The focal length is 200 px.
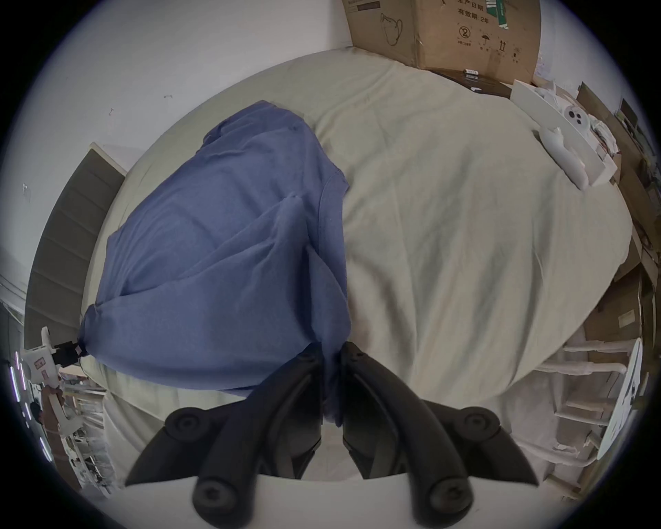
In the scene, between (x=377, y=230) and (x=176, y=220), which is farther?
(x=176, y=220)

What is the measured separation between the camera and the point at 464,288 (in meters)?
0.12

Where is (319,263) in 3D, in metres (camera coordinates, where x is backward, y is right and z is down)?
(-0.140, -0.008, -0.001)

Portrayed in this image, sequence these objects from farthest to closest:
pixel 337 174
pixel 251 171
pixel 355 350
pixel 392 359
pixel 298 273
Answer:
pixel 251 171 → pixel 337 174 → pixel 298 273 → pixel 392 359 → pixel 355 350

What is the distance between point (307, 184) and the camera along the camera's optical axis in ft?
0.58

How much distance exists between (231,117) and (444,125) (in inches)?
15.30

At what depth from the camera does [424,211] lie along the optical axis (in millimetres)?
154

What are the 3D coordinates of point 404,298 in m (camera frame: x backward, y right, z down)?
(-0.133, 0.053, 0.024)

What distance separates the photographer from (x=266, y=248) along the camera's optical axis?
0.514 ft

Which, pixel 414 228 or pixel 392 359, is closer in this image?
pixel 392 359

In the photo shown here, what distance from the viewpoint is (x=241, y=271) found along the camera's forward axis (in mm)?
155

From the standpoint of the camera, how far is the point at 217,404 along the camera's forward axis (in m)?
0.13

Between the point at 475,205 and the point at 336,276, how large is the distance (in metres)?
0.15

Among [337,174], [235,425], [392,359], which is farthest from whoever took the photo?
[337,174]

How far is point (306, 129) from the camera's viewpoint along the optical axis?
0.22 meters

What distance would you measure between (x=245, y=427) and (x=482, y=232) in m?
0.20

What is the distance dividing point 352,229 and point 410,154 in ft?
0.38

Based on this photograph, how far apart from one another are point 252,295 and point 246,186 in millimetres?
135

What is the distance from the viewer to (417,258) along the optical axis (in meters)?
0.14

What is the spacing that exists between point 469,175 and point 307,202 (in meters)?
0.17

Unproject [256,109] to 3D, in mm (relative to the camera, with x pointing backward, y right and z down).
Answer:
(-283, -144, -301)

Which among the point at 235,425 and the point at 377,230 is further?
the point at 377,230

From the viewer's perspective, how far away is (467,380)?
0.334 ft
